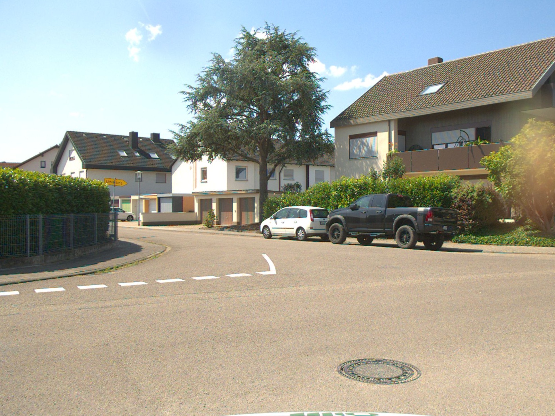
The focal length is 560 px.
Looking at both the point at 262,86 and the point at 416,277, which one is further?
the point at 262,86

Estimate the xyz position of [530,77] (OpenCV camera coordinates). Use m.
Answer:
(13.02, -6.42, 28.17)

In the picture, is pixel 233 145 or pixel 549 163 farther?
pixel 233 145

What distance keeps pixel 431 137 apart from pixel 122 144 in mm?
52387

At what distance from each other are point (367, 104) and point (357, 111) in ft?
2.99

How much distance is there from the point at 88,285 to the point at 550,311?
8.35 meters

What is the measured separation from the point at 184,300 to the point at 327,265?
5.48m

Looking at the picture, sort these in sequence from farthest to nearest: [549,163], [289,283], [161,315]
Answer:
[549,163] > [289,283] > [161,315]

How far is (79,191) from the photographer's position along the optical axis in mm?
18551

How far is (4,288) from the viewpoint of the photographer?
11.3m

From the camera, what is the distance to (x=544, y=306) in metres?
7.75

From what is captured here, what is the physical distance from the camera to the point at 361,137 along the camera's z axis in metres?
35.7

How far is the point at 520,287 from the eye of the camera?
9.39 metres

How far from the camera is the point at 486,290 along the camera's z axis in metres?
9.29

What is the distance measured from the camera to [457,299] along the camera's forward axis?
8355 millimetres

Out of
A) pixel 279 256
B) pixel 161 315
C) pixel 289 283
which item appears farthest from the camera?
pixel 279 256

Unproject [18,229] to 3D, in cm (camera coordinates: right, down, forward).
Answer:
(-684, 54, 1519)

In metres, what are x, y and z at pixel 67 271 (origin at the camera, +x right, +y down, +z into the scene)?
(-5.24, 1.51, 14.25)

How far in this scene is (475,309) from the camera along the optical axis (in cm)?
753

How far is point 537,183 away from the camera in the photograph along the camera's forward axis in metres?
25.1

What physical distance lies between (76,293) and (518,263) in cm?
1039

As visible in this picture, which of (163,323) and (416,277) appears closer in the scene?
(163,323)

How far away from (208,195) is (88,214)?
28.9 m
